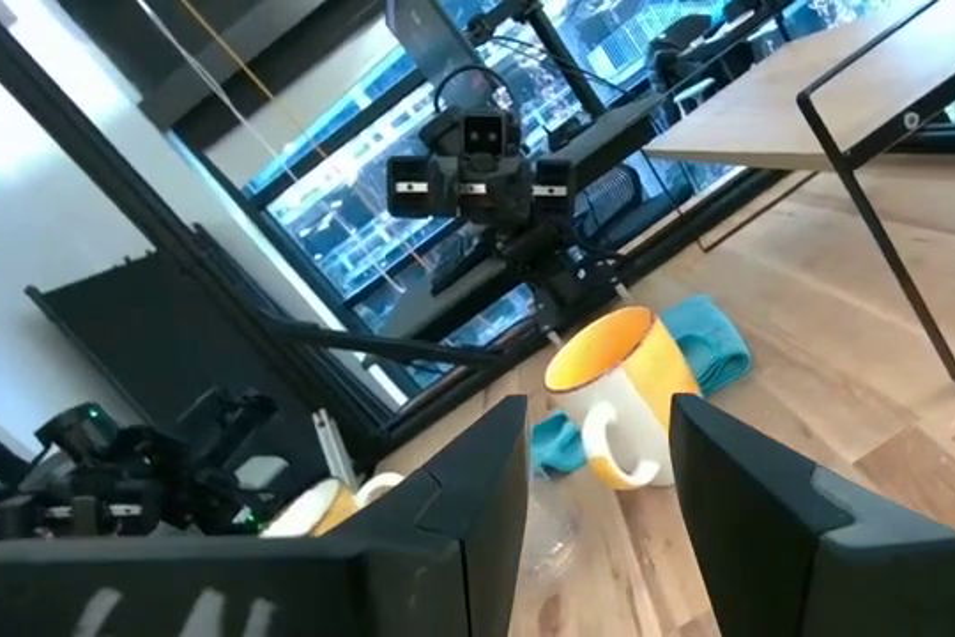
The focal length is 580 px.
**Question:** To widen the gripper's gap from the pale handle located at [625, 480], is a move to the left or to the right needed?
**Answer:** left

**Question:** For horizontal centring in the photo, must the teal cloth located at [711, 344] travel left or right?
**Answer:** left

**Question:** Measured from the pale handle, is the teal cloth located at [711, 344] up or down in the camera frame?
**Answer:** up

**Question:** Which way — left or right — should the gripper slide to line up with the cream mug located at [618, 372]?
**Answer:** right

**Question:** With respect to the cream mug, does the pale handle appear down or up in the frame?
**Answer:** down

